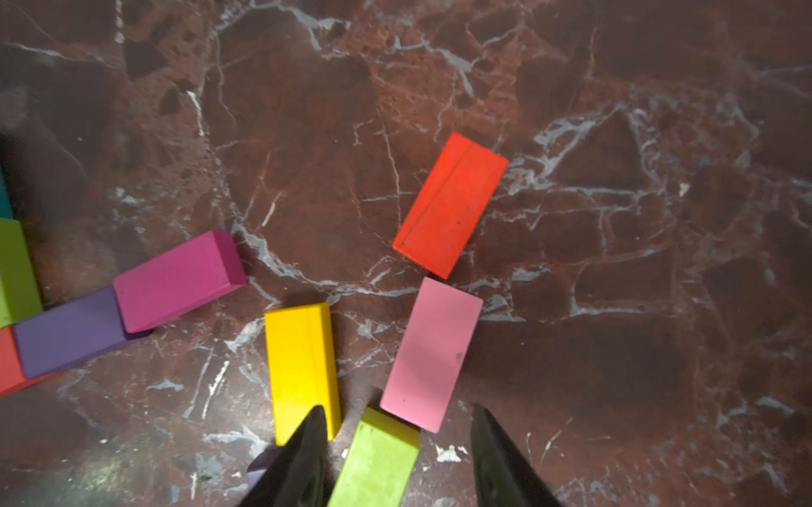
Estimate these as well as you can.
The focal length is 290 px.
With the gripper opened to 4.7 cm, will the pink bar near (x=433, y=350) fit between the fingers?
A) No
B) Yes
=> B) Yes
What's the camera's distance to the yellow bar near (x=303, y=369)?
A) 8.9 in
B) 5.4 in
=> B) 5.4 in
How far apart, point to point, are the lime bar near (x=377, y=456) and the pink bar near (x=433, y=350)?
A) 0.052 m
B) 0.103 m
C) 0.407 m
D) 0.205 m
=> A) 0.052 m
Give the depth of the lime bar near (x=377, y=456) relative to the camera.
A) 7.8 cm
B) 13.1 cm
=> B) 13.1 cm
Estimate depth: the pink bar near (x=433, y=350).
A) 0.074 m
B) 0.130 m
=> B) 0.130 m
